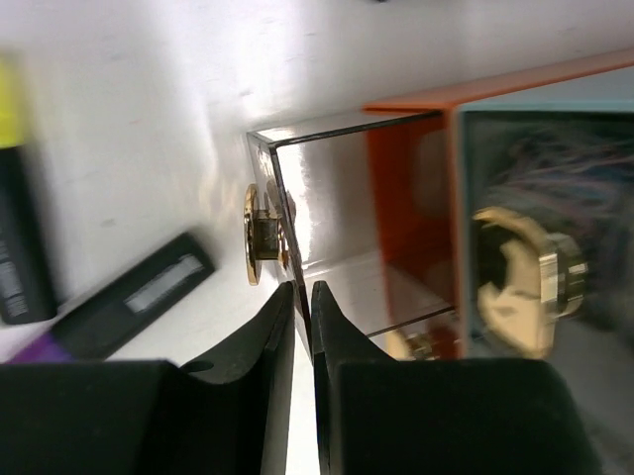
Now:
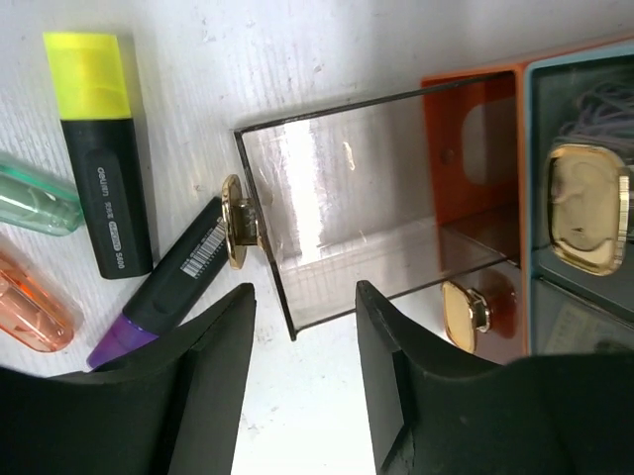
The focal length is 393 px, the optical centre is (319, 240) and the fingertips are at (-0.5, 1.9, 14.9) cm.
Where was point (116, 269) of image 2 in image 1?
[8, 317]
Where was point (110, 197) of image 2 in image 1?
[4, 234]
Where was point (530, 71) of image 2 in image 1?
[462, 114]
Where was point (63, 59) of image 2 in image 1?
out of view
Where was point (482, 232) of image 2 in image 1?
[431, 269]
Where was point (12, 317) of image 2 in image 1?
out of view
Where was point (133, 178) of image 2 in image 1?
[29, 214]
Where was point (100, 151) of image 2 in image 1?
out of view
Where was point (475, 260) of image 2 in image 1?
[422, 307]
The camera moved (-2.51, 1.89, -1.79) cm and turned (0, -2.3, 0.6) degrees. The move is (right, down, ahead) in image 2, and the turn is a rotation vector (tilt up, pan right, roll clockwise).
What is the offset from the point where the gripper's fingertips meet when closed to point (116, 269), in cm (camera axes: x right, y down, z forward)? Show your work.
In image 1: (8, 317)
Lens distortion: small
Corrected for the turn = (8, 317) rotated by (0, 2.3, -0.6) degrees = (34, 318)
Shift in x = 34 − 116 = -82 px
Pixels from centre = 34 − 319 = -285 px
Depth = (focal length × move right − pixels from centre × move ahead) / shift = (393 × (-2.51) − (-285) × (-1.79)) / (-82) = (-986.43 − 510.15) / (-82) = -1496.58 / (-82) = 18.3 cm
Right of the camera = (x − centre x) × depth / focal length = (116 − 319) × 18.3 / 393 = -9.5 cm
Down from the camera = (y − centre y) × depth / focal length = (269 − 240) × 18.3 / 393 = 1.4 cm
From the fingertips = (right, down, depth) − fingertips = (-9.5, 1.4, 18.3) − (-0.5, 1.9, 14.9) = (-9.0, -0.5, 3.4) cm
Between the fingers? no
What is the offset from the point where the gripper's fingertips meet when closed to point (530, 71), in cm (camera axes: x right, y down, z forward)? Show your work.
In image 1: (462, 114)
Lens distortion: small
Corrected for the turn = (462, 114) rotated by (0, 2.3, -0.6) degrees = (479, 110)
Shift in x = 479 − 530 = -51 px
Pixels from centre = 479 − 319 = 160 px
Depth = (focal length × move right − pixels from centre × move ahead) / shift = (393 × (-2.51) − 160 × (-1.79)) / (-51) = (-986.43 − (-286.4)) / (-51) = -700.03 / (-51) = 13.7 cm
Right of the camera ≈ 7.5 cm
Down from the camera ≈ -6.0 cm
From the fingertips = (right, down, depth) − fingertips = (7.5, -6.0, 13.7) − (-0.5, 1.9, 14.9) = (8.0, -7.9, -1.2) cm
Between the fingers? no
